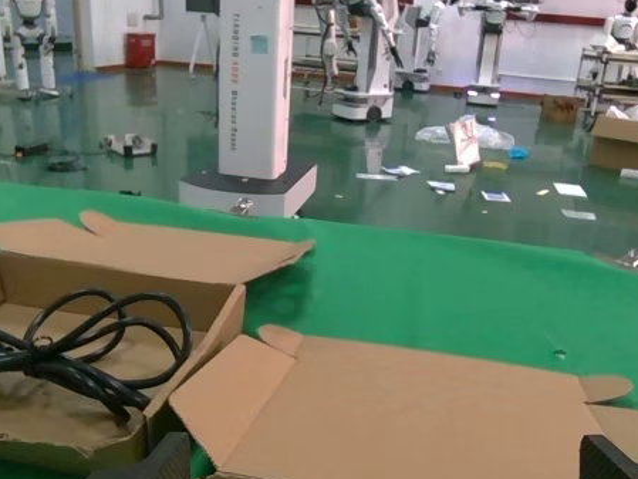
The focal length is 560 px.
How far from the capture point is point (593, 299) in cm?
62.1

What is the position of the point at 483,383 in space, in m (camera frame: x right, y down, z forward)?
(0.133, 0.116, 0.448)

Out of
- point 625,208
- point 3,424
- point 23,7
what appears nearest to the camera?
point 3,424

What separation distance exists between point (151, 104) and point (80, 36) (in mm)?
1424

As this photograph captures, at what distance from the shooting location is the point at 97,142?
4288 mm

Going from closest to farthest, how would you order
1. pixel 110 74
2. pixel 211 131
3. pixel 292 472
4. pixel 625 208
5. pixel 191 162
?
pixel 292 472 < pixel 625 208 < pixel 191 162 < pixel 211 131 < pixel 110 74

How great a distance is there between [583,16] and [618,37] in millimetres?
808

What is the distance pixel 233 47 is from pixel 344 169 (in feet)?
5.288

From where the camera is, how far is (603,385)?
462mm

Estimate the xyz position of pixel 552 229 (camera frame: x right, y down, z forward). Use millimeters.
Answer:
(1304, -56, 3056)

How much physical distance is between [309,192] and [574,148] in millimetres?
3222

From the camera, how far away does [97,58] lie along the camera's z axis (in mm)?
6440

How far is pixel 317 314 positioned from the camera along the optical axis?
0.558m

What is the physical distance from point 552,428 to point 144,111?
554.0cm

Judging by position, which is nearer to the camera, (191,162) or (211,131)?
(191,162)

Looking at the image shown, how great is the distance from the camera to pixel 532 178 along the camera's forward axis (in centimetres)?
399.3

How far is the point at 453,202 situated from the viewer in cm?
338.4

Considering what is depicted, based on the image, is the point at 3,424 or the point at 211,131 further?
the point at 211,131

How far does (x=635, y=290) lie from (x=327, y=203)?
2.621 meters

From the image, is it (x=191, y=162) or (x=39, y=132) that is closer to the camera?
(x=191, y=162)

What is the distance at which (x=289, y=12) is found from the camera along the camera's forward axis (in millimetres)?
2490

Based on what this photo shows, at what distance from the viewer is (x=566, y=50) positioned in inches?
247.34

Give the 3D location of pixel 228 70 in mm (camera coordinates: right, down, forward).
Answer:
(-409, -764, 2501)
